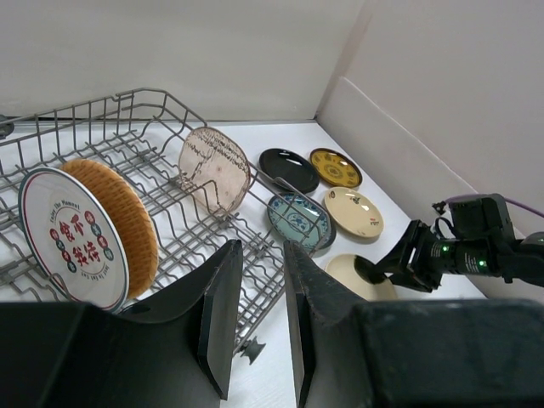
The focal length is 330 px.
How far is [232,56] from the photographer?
0.737 metres

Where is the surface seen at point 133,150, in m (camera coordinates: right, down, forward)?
(-0.266, -0.112, 0.628)

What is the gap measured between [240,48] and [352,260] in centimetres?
51.6

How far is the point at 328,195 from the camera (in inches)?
29.70

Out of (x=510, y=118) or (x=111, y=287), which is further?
(x=510, y=118)

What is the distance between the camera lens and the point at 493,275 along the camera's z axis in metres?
0.466

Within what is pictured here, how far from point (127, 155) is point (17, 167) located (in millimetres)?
168

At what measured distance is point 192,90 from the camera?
74.2cm

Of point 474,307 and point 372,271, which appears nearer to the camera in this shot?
point 474,307

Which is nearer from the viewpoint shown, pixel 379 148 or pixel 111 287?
pixel 111 287

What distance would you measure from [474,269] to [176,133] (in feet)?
1.893

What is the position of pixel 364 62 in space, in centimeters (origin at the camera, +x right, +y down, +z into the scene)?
(24.9, -40.4, 91.1)

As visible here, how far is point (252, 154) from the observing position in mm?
773

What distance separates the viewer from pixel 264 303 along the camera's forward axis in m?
0.510

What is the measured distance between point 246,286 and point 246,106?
52.3 centimetres

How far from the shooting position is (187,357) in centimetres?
6.1

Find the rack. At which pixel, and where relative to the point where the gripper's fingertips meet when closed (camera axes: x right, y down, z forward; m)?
[144, 98], offset (-0.263, -0.247, 0.539)

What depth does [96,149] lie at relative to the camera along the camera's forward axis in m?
0.597
